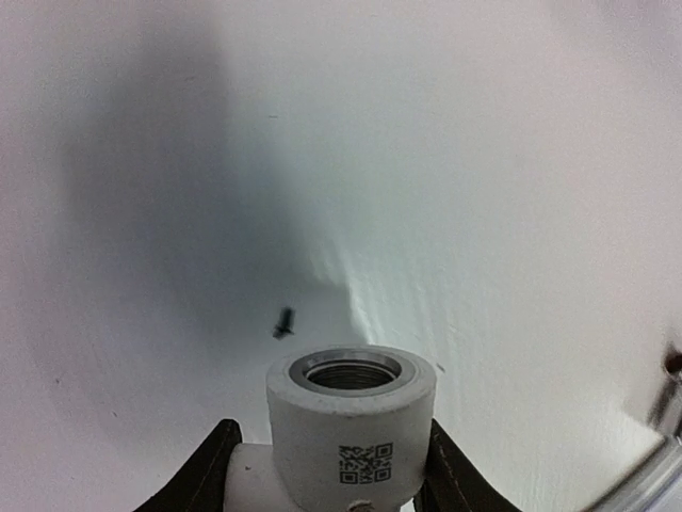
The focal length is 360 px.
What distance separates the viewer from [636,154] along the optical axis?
144 millimetres

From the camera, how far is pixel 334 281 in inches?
4.61

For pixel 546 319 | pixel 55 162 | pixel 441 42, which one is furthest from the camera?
pixel 546 319

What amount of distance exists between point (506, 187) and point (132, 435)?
6.66 inches

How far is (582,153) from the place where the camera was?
0.134 m

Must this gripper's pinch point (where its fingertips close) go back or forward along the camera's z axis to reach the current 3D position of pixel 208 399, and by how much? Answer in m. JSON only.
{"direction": "forward", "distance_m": 0.019}

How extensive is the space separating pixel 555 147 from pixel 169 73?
0.497 ft

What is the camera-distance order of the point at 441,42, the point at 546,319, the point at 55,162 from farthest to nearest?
1. the point at 546,319
2. the point at 441,42
3. the point at 55,162

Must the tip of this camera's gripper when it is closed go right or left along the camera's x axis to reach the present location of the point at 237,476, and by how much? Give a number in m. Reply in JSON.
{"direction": "left", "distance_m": 0.022}

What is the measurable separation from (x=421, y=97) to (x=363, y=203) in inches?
1.71

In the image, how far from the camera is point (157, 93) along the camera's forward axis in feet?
0.327

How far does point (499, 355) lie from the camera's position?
0.134 metres

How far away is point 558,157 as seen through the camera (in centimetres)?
13.2

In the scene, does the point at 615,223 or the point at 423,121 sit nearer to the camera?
the point at 423,121

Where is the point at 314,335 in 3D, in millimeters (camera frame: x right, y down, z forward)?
(-5, 28, 118)

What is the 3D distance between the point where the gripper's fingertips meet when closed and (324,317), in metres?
0.038

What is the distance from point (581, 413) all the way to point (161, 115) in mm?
237

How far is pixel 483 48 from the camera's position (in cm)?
12.0

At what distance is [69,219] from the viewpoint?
9.8 cm

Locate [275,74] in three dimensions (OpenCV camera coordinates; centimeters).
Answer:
(-1.8, -5.6, 10.7)

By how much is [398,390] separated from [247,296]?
0.199 ft

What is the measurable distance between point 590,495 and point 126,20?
367mm

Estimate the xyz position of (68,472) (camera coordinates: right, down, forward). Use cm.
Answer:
(-10.9, 9.2, 10.4)

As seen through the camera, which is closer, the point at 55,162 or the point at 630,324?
the point at 55,162

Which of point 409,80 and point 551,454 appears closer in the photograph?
point 409,80

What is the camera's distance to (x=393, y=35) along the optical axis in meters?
0.113

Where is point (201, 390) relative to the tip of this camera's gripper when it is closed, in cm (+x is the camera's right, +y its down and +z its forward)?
(-4.4, -0.4, 1.8)
